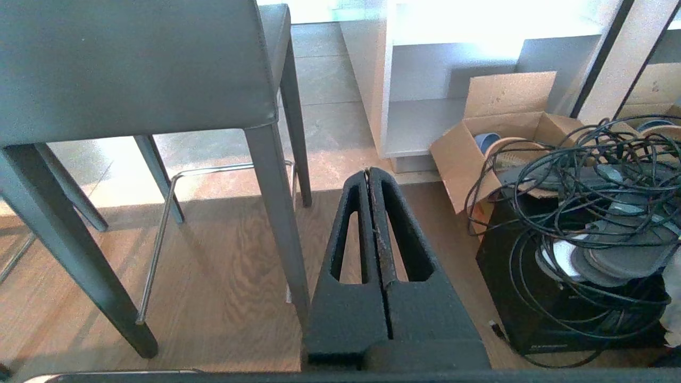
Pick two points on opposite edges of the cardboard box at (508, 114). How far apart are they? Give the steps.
True span ~ 36.7 cm
Opposite edges: (437, 165), (552, 84)
Span in pixels = sqrt((552 - 437)**2 + (165 - 84)**2) = 141 px
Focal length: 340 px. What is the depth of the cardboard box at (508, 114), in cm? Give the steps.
Depth = focal length * true span / span in pixels = 340 * 36.7 / 141 = 88.5 cm
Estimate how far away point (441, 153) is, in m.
0.944
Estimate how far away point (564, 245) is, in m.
0.551
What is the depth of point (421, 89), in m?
1.233
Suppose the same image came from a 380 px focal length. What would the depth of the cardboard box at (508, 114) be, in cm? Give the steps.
Depth = focal length * true span / span in pixels = 380 * 36.7 / 141 = 98.9 cm
